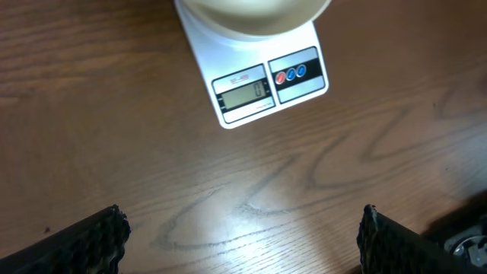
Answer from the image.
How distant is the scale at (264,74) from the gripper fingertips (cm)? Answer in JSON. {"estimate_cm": 23.4}
